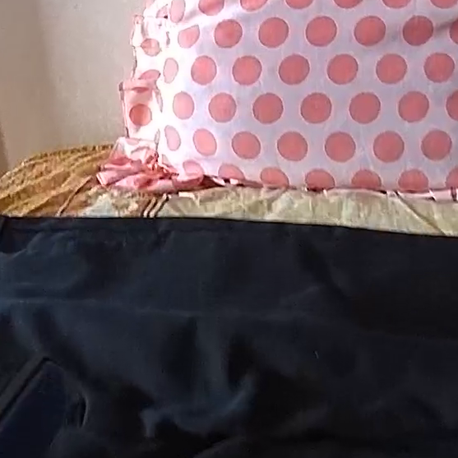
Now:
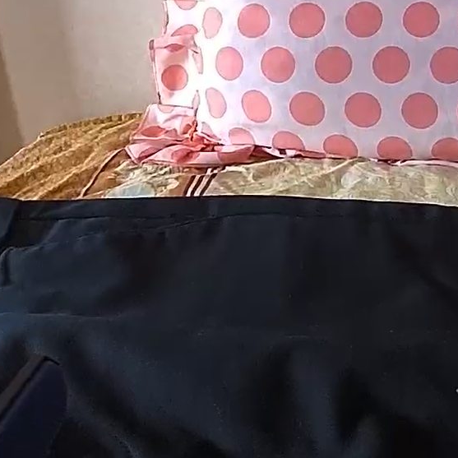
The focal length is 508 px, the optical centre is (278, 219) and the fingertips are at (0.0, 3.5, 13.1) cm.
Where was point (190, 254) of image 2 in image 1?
[141, 260]
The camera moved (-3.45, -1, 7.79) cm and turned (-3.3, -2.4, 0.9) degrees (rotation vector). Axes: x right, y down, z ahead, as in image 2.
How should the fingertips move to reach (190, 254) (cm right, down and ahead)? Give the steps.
Match in image 1: (141, 260)
Lens distortion: too large to triangulate
Estimated depth ≈ 29.7 cm
Right of the camera = (x - centre x) * depth / focal length = (190 - 278) * 29.7 / 508 = -5.1 cm
Down from the camera = (y - centre y) * depth / focal length = (254 - 219) * 29.7 / 508 = 2.0 cm
From the fingertips = (right, down, depth) - fingertips = (-5.1, 2.0, 29.7) - (0.0, 3.5, 13.1) = (-5.1, -1.5, 16.6) cm
Is that point where the fingertips would close? no
